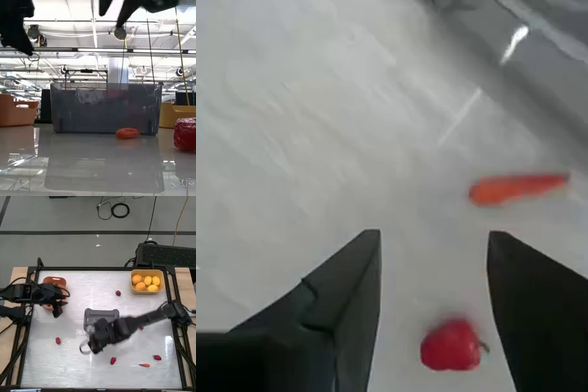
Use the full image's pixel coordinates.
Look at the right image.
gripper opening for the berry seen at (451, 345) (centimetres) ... 3.9
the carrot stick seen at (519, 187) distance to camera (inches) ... 9.7
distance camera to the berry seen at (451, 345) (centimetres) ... 25.0
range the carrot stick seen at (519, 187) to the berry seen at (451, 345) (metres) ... 0.101
